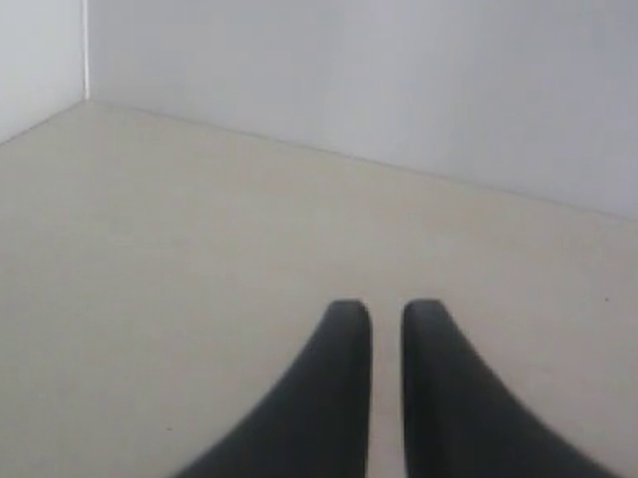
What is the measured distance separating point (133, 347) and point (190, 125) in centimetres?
33.3

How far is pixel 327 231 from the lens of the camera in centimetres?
60.8

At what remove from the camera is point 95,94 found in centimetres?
78.8

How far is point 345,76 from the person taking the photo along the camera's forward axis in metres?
0.697

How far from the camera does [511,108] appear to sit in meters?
0.663

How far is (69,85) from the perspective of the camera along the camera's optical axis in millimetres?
765

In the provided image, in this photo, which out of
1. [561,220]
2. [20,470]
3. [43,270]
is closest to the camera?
[20,470]

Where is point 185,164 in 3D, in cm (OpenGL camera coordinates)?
(-11.1, 6.3, -68.4)

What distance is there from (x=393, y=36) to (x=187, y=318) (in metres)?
0.309

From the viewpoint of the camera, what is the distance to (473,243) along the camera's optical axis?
616mm

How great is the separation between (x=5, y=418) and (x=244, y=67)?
399 millimetres

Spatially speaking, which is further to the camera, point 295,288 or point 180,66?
point 180,66

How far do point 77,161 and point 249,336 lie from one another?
267mm

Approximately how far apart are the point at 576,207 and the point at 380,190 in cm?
17.4

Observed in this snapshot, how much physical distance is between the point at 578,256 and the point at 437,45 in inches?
8.19

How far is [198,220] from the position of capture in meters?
0.604

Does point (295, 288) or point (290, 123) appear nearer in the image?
point (295, 288)

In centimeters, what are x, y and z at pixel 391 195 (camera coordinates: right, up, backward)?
(6.1, 3.6, -67.2)

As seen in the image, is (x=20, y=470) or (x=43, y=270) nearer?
(x=20, y=470)

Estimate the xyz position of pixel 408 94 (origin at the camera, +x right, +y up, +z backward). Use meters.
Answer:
(0.077, 0.125, -0.686)

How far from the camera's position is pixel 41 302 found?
500 millimetres

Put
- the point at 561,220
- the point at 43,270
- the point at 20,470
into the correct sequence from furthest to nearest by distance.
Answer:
the point at 561,220 > the point at 43,270 > the point at 20,470

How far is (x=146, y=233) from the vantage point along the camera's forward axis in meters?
0.580
